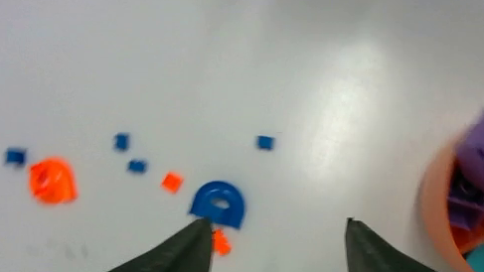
Going to the small orange square seen at <173, 180> after the small blue lego seen at <16, 155>, would the gripper head left or right?
(1) right
(2) left
1
If you number the objects in this photo along a horizontal line so that the small blue lego seen at <16, 155> gets a smaller number than the small orange square seen at <173, 180>, do you start counting from the left or right?
(1) right
(2) left
2
